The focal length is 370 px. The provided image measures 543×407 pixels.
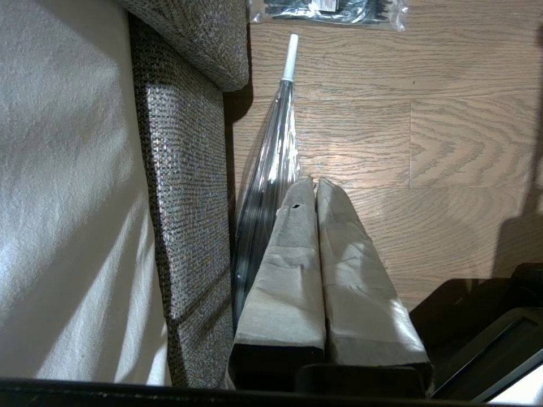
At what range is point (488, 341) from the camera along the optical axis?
363 mm

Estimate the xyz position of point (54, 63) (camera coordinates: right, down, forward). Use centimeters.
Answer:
(-8.7, -5.6, 14.8)

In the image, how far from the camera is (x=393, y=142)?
543 mm

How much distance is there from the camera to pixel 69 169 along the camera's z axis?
6.13 inches

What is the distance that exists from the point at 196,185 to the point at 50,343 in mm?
187

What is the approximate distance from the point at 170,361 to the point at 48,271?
145 mm

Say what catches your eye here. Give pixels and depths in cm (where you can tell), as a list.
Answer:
- folded clear umbrella [270,164]
- sofa [183,186]: 27.7 cm

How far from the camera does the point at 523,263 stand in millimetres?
543

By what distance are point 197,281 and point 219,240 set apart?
0.293ft

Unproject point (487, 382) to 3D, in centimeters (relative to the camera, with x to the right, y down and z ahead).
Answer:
(19.5, 16.3, 32.6)

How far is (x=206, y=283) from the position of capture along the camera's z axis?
13.08 inches

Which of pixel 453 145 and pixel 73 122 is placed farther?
pixel 453 145

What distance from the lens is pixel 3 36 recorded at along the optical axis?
122mm

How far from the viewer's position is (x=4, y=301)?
4.63 inches

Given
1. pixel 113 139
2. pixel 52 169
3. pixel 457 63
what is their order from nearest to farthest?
1. pixel 52 169
2. pixel 113 139
3. pixel 457 63

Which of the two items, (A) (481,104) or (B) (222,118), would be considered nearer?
(B) (222,118)

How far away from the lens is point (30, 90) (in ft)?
0.442

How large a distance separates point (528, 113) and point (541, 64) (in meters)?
0.070
